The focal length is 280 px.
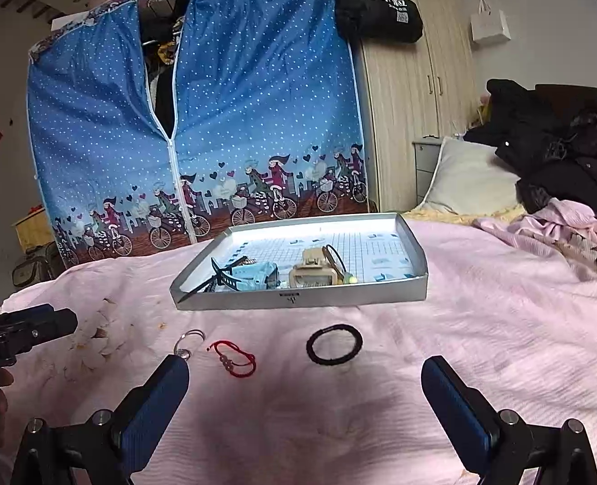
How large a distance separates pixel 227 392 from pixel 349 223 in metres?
0.392

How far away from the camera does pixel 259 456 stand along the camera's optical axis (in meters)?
0.153

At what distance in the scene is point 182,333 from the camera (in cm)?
32.6

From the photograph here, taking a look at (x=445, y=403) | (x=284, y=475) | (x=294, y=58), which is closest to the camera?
(x=445, y=403)

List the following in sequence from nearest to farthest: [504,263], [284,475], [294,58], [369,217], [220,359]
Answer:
[284,475], [220,359], [504,263], [369,217], [294,58]

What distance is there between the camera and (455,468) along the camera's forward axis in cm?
11.7

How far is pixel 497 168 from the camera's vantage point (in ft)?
2.129

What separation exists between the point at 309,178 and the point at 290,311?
2.815 ft

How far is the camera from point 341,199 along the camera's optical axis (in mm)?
1195

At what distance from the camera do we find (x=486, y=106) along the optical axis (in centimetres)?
95.3

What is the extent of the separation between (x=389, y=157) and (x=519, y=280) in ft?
3.471

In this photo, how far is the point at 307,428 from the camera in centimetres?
17.5

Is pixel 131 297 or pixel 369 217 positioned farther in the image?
pixel 369 217

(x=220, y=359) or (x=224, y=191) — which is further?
(x=224, y=191)

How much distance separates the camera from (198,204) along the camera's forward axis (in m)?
1.059

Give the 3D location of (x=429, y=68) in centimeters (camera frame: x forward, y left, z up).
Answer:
(106.1, -62.3, 87.8)

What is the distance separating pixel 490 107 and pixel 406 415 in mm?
1308

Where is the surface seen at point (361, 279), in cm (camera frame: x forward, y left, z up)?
(36.8, -8.5, -4.9)

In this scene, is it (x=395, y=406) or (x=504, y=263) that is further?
(x=504, y=263)

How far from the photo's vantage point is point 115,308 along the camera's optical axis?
38.1cm

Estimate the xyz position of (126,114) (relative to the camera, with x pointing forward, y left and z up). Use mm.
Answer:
(899, 698, 550)

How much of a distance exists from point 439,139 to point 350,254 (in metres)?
0.958

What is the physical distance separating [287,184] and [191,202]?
15.25 inches
